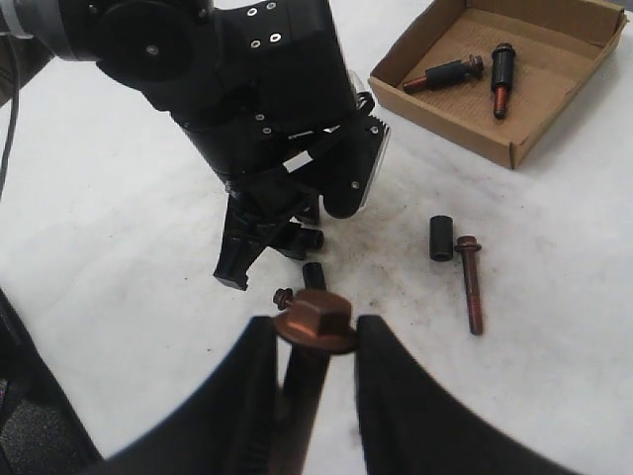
Question: How far back from the lens is the spot at pixel x=586, y=194 (cm)?
Answer: 37.9

Question: How far away does the cardboard box at x=514, y=148 sit from the point where this was shot (cm)?
Answer: 37.7

Question: Does the spot at pixel x=21, y=253 appear deeper in the image than the spot at pixel x=110, y=422?
Answer: yes

